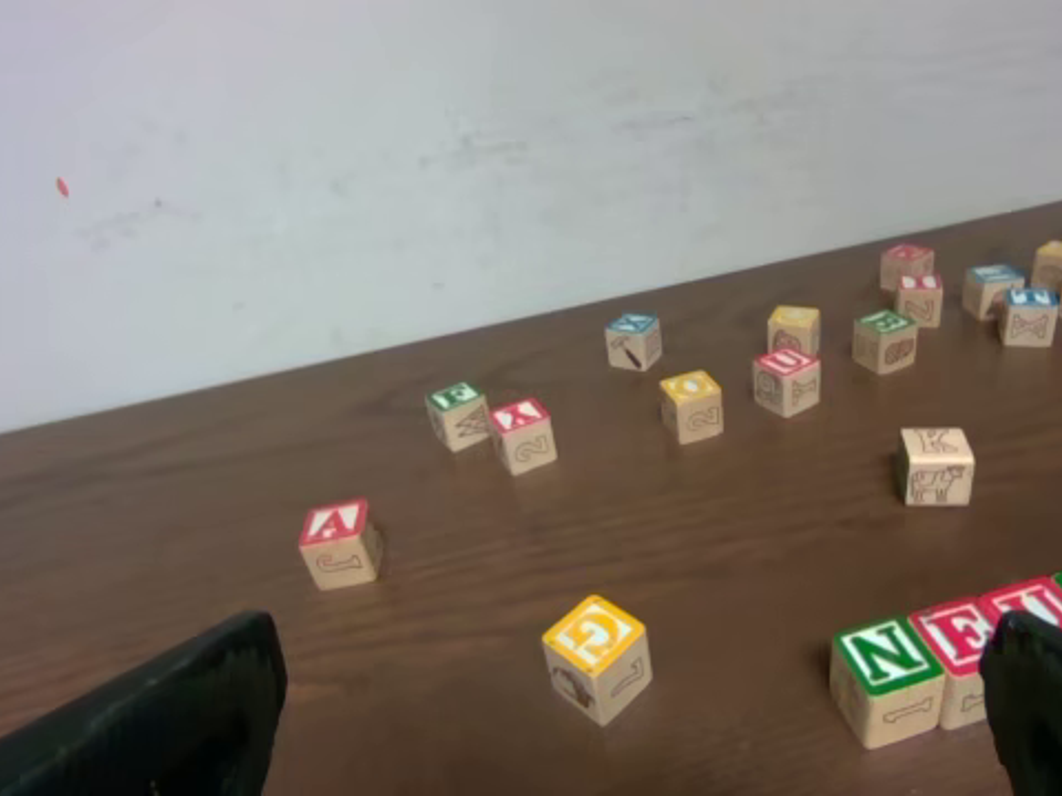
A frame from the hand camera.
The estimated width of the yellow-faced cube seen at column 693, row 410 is 3.6 cm.
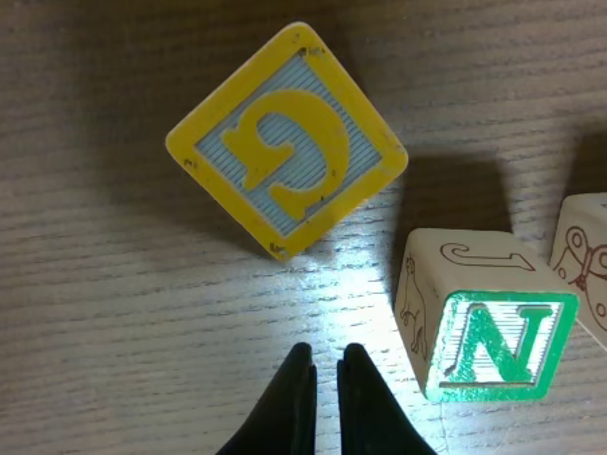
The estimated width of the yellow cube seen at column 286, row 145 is 3.0 cm.
